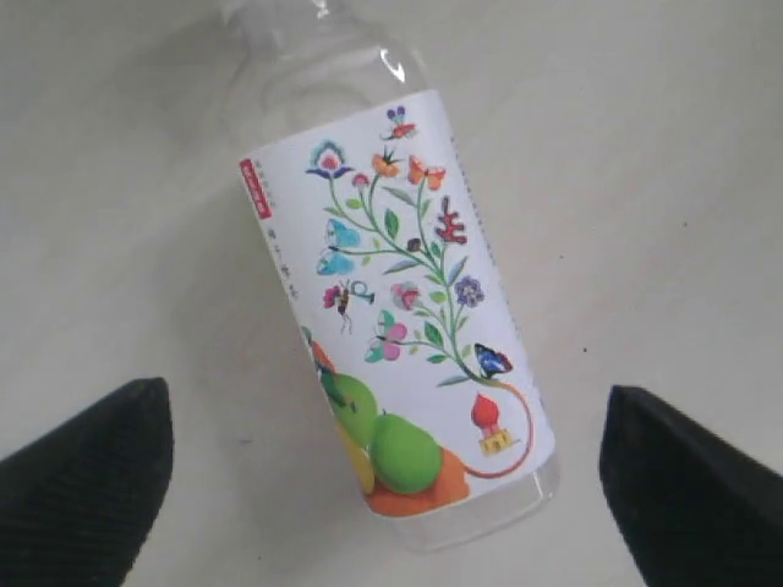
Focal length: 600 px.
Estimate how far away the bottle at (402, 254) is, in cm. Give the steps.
Actual size ≈ 5.3 cm
Edge pixels: (287, 293), (481, 228)
Size in pixels = √((481 - 287)² + (293 - 228)²) = 205 px
Distance from the camera = focal length · actual size / size in pixels = 600 · 5.3 / 205 = 15.5 cm
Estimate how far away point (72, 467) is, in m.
0.085
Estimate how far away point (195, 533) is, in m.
0.221
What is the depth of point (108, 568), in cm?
9.6
